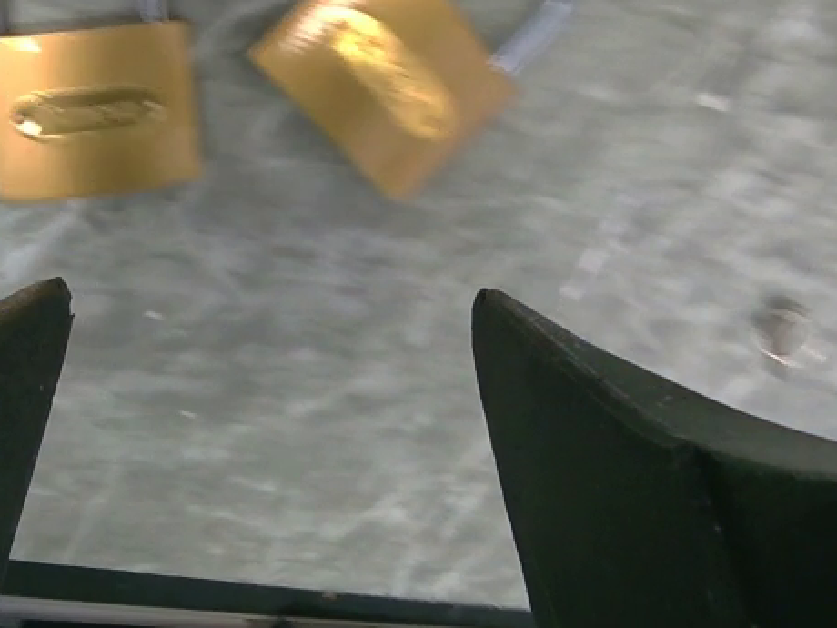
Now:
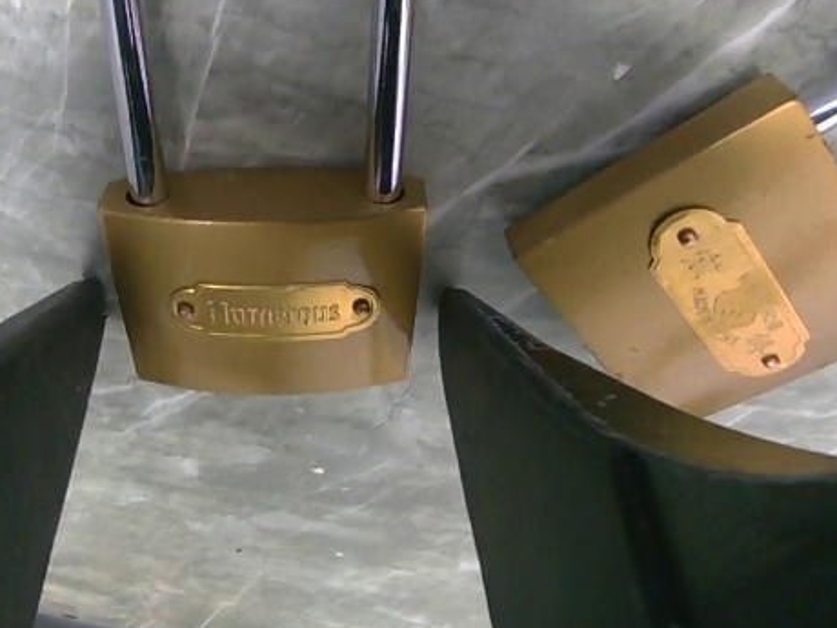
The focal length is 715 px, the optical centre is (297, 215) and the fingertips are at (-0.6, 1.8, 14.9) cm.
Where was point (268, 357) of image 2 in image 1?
[91, 154]
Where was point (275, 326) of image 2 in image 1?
[93, 124]
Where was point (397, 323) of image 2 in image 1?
[182, 119]
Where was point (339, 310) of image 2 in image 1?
[140, 108]
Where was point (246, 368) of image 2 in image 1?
[76, 168]
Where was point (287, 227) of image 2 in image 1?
[92, 37]
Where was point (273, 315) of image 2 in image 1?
[91, 115]
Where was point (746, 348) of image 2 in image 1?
[412, 114]
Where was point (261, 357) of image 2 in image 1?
[86, 155]
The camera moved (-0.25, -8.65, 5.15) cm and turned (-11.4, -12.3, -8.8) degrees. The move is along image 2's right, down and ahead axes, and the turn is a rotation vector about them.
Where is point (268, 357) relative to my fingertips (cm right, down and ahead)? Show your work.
Match in image 1: (91, 154)
Lens distortion: small
With the camera's turn undone = (91, 154) rotated by (11.4, 12.3, 8.8) degrees = (267, -8)
Disparity in y = -8 - 357 = -365 px
Pixels from centre = -8 - 215 = -223 px
Depth = (focal length * move down - pixels from centre * move ahead) / disparity = (715 * (-8.65) - (-223) * 5.15) / (-365) = (-6184.75 - (-1148.45)) / (-365) = -5036.3 / (-365) = 13.8 cm
Right of the camera = (x - centre x) * depth / focal length = (268 - 297) * 13.8 / 715 = -0.6 cm
Down from the camera = (y - centre y) * depth / focal length = (357 - 215) * 13.8 / 715 = 2.7 cm
Offset = (right, down, depth) - fingertips = (-0.6, 2.7, 13.8) - (-0.6, 1.8, 14.9) = (0.0, 0.9, -1.1) cm
Would the fingertips close on that exact spot? yes
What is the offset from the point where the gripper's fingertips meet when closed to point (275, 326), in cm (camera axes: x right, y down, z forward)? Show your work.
Match in image 1: (93, 124)
Lens distortion: small
With the camera's turn undone = (93, 124) rotated by (11.4, 12.3, 8.8) degrees = (273, -40)
Disparity in y = -40 - 326 = -366 px
Pixels from centre = -40 - 215 = -255 px
Depth = (focal length * move down - pixels from centre * move ahead) / disparity = (715 * (-8.65) - (-255) * 5.15) / (-366) = (-6184.75 - (-1313.25)) / (-366) = -4871.5 / (-366) = 13.3 cm
Right of the camera = (x - centre x) * depth / focal length = (275 - 297) * 13.3 / 715 = -0.4 cm
Down from the camera = (y - centre y) * depth / focal length = (326 - 215) * 13.3 / 715 = 2.1 cm
Offset = (right, down, depth) - fingertips = (-0.4, 2.1, 13.3) - (-0.6, 1.8, 14.9) = (0.2, 0.3, -1.6) cm
Would the fingertips close on that exact spot? maybe
